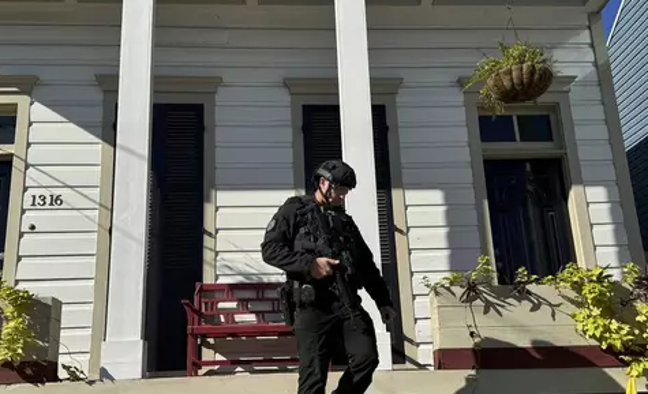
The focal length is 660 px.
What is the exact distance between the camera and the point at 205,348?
5731 mm

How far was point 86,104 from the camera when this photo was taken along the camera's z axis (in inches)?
249

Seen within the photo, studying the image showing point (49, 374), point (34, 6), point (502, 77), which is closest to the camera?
point (49, 374)

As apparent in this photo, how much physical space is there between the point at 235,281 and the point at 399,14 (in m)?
3.16

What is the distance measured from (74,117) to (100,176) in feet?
2.11

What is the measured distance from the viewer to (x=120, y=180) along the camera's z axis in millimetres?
4232

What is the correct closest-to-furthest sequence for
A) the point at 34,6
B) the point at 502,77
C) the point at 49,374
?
the point at 49,374
the point at 502,77
the point at 34,6

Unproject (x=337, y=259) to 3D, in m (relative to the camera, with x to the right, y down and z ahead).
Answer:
(0.07, 0.30, 3.21)

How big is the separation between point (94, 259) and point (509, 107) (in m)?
4.29

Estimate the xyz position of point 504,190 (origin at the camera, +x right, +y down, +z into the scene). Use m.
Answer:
(1.79, -0.07, 6.58)

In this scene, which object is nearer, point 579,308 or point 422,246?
point 579,308

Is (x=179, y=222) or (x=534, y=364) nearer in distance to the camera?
(x=534, y=364)

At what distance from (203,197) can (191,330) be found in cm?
142

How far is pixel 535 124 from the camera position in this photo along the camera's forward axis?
6799mm

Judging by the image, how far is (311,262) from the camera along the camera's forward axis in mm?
3081

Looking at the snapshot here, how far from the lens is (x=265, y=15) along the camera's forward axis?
6.65 meters

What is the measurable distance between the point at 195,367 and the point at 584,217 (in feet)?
12.7

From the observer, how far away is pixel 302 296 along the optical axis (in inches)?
123

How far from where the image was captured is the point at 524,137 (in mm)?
6731

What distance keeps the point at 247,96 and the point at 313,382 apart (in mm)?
3985

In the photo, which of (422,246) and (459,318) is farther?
(422,246)

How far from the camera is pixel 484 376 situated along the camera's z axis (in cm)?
401

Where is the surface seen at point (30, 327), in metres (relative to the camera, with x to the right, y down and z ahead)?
(-1.76, 0.79, 3.99)
